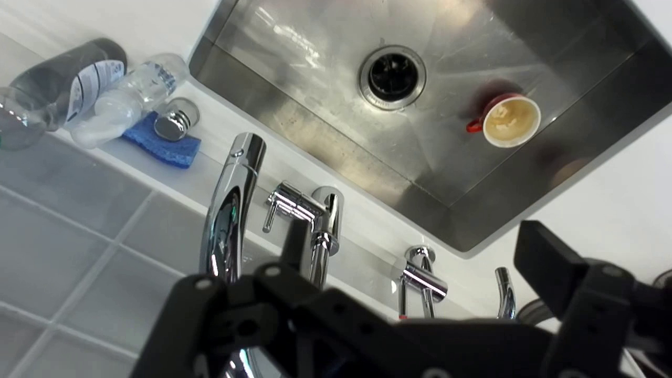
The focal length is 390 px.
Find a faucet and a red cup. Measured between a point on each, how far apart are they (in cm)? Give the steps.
Faucet: pixel (228, 215), depth ≈ 26.7 cm
Red cup: pixel (508, 123), depth ≈ 69.0 cm
Gap across the image ≈ 40.5 cm
Depth gap = 69.0 - 26.7 = 42.3 cm
Distance = √(gap across the image² + depth gap²) = √(40.5² + 42.3²) = 58.6 cm
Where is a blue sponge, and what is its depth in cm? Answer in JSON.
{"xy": [163, 145], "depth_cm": 50.6}
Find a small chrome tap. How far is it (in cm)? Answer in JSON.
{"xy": [423, 279], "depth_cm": 60.7}
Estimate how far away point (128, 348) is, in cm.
36.3
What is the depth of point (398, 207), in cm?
70.3
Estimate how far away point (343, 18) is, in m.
0.63
